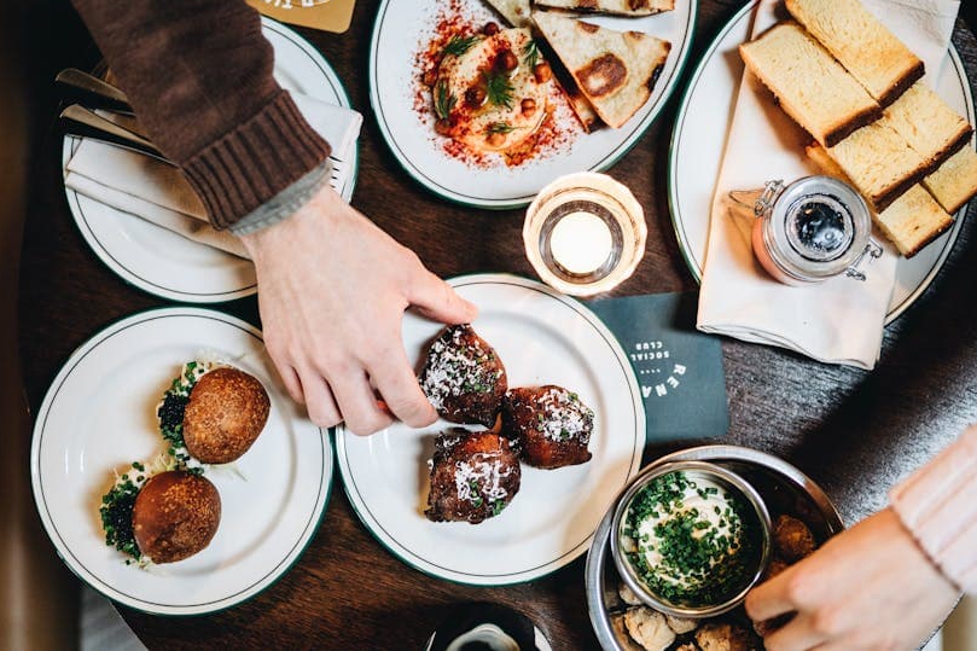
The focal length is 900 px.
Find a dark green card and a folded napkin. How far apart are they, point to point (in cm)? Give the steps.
Dark green card: at (670, 364), depth ≈ 61.2 cm
Folded napkin: at (172, 186), depth ≈ 60.3 cm
Offset in the image plane ≈ 35.8 cm
Depth offset = 61.2 − 60.3 = 0.9 cm
Straight-line distance = √(offset in the image plane² + depth offset²) = √(35.8² + 0.9²) = 35.8 cm
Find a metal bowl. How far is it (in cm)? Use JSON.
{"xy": [719, 481], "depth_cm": 56.8}
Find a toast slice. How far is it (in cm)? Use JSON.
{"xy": [900, 214], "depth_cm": 59.1}
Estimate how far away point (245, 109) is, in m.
0.513
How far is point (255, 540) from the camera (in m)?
0.604
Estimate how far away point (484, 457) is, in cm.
57.1
